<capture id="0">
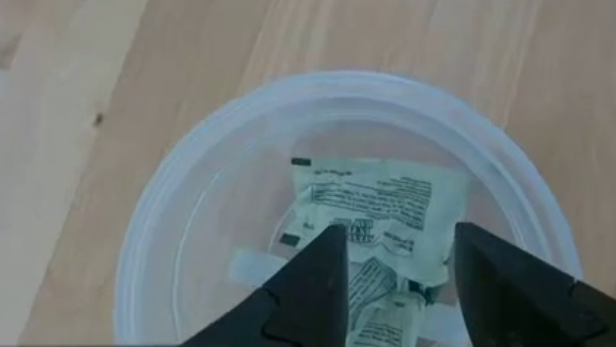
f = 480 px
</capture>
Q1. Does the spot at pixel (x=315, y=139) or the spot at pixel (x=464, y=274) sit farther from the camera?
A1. spot at pixel (x=315, y=139)

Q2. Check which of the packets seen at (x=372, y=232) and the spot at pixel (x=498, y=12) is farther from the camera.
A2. spot at pixel (x=498, y=12)

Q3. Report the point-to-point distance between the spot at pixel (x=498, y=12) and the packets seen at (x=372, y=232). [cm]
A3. 8.8

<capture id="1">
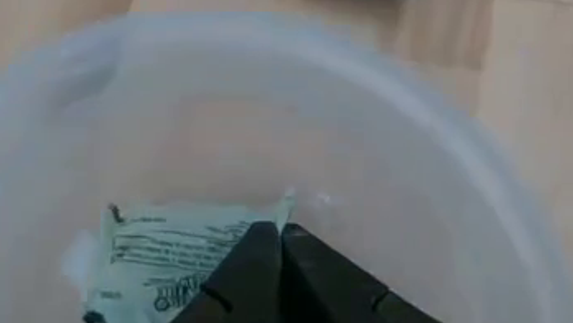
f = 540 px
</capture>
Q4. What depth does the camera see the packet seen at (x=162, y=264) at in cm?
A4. 11.8

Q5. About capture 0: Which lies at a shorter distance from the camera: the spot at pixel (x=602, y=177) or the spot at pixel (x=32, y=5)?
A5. spot at pixel (x=602, y=177)

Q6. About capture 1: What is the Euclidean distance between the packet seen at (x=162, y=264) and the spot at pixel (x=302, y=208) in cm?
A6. 3.7

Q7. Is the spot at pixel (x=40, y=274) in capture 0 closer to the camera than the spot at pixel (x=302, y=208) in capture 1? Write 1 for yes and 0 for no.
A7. 0

